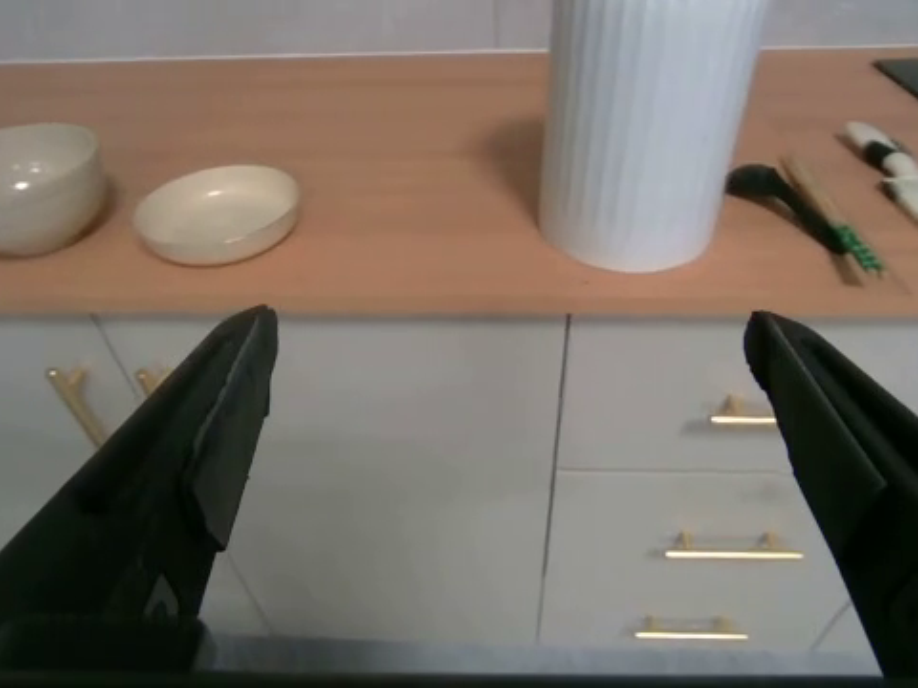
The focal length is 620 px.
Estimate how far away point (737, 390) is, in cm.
52.4
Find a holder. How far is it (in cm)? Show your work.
Pixel: (651, 125)
Opposite edges: (546, 126), (734, 139)
Span in pixels = √((734 - 546)² + (139 - 126)²) = 188 px
True span ≈ 12.7 cm
Distance from the camera = focal length × true span / span in pixels = 620 × 12.7 / 188 = 41.9 cm
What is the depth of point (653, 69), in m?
0.36
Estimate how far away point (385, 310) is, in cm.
46.0
